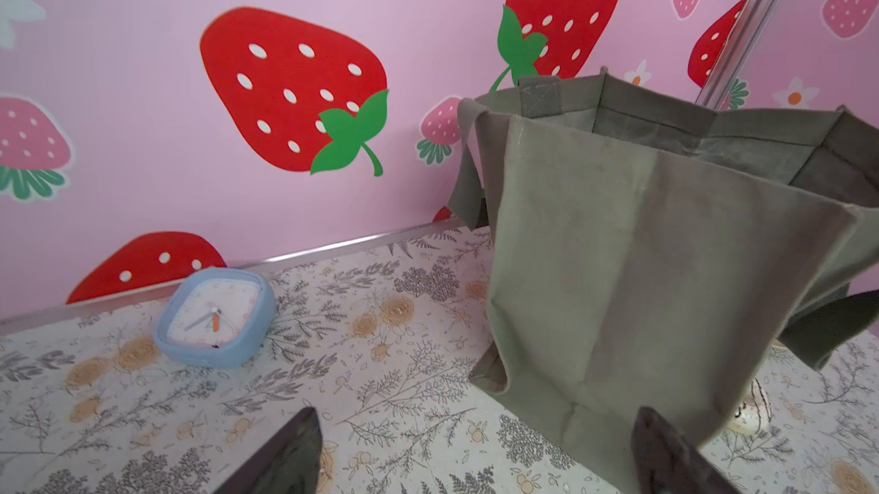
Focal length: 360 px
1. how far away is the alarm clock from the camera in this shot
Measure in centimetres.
36.8
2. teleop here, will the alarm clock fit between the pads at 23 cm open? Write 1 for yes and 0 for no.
1
